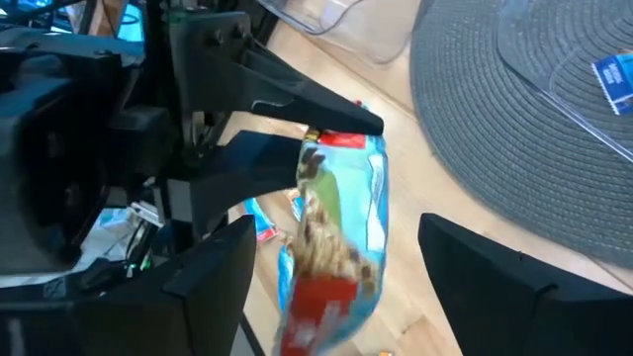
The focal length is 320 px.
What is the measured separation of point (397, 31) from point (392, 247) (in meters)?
0.236

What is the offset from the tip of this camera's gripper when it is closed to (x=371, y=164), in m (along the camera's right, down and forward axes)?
(0.010, -0.023, 0.010)

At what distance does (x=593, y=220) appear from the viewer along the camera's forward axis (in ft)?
0.761

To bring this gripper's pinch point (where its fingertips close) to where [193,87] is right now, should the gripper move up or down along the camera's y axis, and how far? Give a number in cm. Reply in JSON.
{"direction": "up", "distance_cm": 5.1}

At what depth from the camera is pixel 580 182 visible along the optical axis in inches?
9.39

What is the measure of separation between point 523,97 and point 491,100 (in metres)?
0.025

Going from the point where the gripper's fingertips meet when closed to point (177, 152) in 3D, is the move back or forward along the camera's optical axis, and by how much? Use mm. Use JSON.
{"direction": "forward", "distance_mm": 31}

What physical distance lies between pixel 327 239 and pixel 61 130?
0.091 metres

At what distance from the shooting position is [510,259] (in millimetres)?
72

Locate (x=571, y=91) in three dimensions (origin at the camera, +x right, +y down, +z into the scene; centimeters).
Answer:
(19.8, -6.5, 24.7)

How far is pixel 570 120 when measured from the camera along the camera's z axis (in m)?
0.246

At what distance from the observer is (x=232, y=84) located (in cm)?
12.0

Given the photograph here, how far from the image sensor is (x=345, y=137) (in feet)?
0.430

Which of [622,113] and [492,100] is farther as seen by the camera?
[492,100]

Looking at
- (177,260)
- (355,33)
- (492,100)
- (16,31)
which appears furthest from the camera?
(355,33)

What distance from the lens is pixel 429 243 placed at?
0.099 m

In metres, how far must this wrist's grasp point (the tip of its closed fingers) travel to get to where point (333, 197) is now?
0.012

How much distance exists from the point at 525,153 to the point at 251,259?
10.10 inches

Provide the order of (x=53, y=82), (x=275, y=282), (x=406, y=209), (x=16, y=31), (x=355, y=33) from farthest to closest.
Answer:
(x=275, y=282) > (x=355, y=33) > (x=406, y=209) > (x=16, y=31) > (x=53, y=82)

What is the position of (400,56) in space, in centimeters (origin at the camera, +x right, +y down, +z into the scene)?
(9.3, -13.0, 35.0)

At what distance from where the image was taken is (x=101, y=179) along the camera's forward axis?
125 millimetres

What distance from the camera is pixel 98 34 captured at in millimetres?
1250

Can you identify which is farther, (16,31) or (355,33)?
(355,33)

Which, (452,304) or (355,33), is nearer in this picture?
(452,304)

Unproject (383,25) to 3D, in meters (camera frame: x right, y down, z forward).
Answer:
(0.078, -0.172, 0.367)

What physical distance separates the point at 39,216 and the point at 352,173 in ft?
0.315

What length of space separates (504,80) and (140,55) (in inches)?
11.09
